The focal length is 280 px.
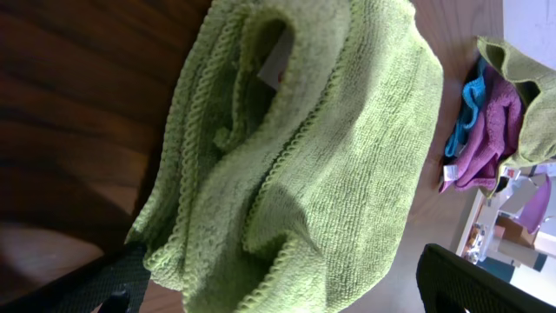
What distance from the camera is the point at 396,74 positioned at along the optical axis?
0.404 ft

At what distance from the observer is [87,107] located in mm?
75

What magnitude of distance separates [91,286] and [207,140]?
0.050 metres

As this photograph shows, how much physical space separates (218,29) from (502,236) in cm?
185.7

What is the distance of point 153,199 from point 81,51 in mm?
46

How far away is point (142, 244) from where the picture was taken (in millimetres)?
92

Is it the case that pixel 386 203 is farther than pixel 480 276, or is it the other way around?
pixel 386 203

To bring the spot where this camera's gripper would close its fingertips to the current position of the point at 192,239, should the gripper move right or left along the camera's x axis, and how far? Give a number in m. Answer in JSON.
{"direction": "left", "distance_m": 0.025}

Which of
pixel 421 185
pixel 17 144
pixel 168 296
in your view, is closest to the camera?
pixel 17 144

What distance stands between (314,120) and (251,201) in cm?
3.4

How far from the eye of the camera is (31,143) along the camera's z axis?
0.068 meters

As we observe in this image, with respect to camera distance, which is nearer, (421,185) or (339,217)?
(339,217)

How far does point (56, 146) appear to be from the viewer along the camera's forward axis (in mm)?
72

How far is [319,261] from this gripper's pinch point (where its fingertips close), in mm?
21

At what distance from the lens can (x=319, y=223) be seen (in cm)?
12.7

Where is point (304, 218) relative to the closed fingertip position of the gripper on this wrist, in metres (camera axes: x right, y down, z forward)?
(0.011, -0.007, 0.026)

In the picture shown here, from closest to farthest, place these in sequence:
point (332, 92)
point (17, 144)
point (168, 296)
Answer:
point (17, 144) → point (332, 92) → point (168, 296)

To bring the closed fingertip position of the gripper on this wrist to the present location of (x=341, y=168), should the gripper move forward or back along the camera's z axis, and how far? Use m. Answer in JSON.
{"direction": "forward", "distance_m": 0.029}

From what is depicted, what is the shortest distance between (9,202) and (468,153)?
0.469 m

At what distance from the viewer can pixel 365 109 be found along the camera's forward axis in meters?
0.112

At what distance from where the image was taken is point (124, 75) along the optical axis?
79mm

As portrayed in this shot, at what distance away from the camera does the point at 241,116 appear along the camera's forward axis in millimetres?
87

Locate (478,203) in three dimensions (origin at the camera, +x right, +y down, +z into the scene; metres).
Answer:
(0.702, 0.163, 0.990)

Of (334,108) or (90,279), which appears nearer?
(90,279)

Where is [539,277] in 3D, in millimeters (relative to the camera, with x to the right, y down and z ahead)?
(1249, 580, 1345)

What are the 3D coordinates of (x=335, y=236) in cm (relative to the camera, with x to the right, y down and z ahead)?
(2.6, 3.7, 13.0)
